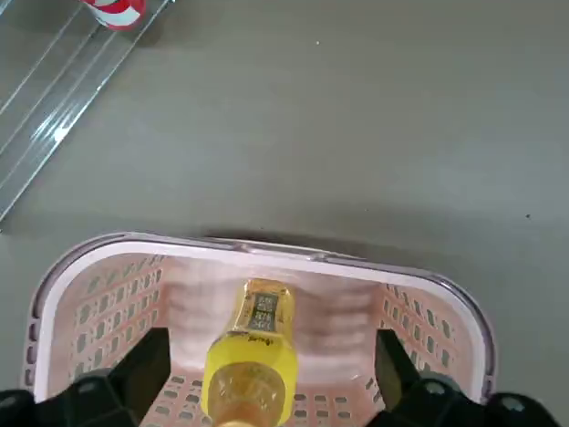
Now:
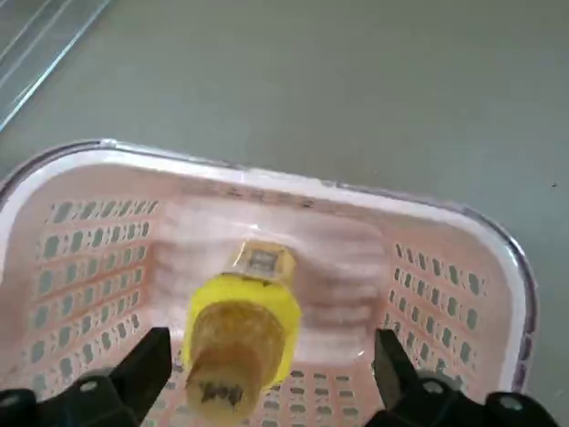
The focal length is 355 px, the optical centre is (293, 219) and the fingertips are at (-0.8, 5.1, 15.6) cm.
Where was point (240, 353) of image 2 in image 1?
[250, 409]
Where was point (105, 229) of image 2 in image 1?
[125, 286]
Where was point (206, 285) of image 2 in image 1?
[218, 344]
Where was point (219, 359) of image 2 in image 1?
[233, 419]
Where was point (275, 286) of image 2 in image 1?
[277, 344]
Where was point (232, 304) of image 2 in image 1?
[241, 365]
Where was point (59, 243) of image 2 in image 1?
[90, 309]
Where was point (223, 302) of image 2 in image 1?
[233, 364]
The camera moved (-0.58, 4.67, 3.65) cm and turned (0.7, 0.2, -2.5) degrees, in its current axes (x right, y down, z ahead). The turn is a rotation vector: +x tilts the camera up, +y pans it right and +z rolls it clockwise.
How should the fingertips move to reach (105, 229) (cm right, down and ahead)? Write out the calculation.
In image 1: (125, 286)
Lens distortion: small
With the camera's turn undone = (125, 286) rotated by (-0.7, -0.2, 2.5) degrees = (120, 283)
Disparity in y = 283 − 229 = 54 px
Pixels from centre = 283 − 219 = 64 px
Depth = (focal length × move down − pixels from centre × move ahead) ÷ disparity = (355 × 4.67 − 64 × 3.65) ÷ 54 = (1657.85 − 233.6) ÷ 54 = 1424.25 ÷ 54 = 26.4 cm
Right of the camera ≈ -14.1 cm
Down from the camera ≈ 0.8 cm
From the fingertips = (right, down, depth) − fingertips = (-14.1, 0.8, 26.4) − (-0.8, 5.1, 15.6) = (-13.3, -4.3, 10.8) cm
Would closing now pinch that exact spot? no
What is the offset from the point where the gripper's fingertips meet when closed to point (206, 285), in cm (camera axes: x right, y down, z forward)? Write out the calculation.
In image 1: (218, 344)
Lens distortion: small
With the camera's turn undone = (218, 344) rotated by (-0.7, -0.2, 2.5) degrees = (211, 346)
Disparity in y = 346 − 285 = 61 px
Pixels from centre = 346 − 219 = 127 px
Depth = (focal length × move down − pixels from centre × move ahead) ÷ disparity = (355 × 4.67 − 127 × 3.65) ÷ 61 = (1657.85 − 463.55) ÷ 61 = 1194.3 ÷ 61 = 19.6 cm
Right of the camera = (x − centre x) × depth ÷ focal length = (206 − 293) × 19.6 ÷ 355 = -4.8 cm
Down from the camera = (y − centre y) × depth ÷ focal length = (285 − 219) × 19.6 ÷ 355 = 3.6 cm
From the fingertips = (right, down, depth) − fingertips = (-4.8, 3.6, 19.6) − (-0.8, 5.1, 15.6) = (-4.0, -1.5, 4.0) cm
Would closing now pinch that exact spot? no
